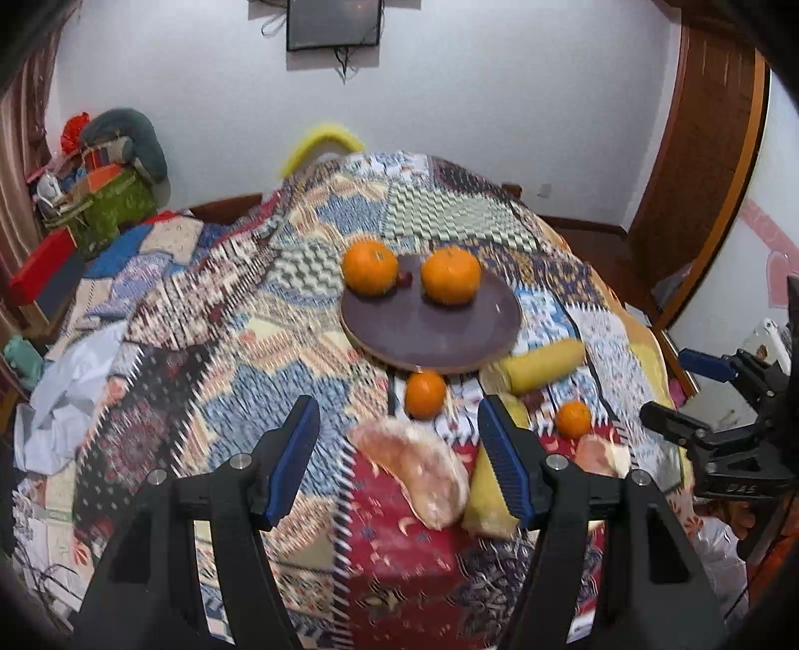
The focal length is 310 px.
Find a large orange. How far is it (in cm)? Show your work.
Location: (425, 389)
Endpoints: (405, 393), (445, 397)
Apparent span = √((445 − 405)² + (397 − 393)²) = 40 px
Actual span ≈ 3.2 cm
Depth = focal length × actual span ÷ apparent span = 310 × 3.2 ÷ 40 = 24.8 cm
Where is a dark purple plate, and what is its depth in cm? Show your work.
Location: (412, 332)
Endpoints: (341, 299), (517, 333)
Apparent span = √((517 − 341)² + (333 − 299)²) = 179 px
Actual span ≈ 18.7 cm
Depth = focal length × actual span ÷ apparent span = 310 × 18.7 ÷ 179 = 32.4 cm
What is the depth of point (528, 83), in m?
1.106
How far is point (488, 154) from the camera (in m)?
1.420
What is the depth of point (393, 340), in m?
0.299
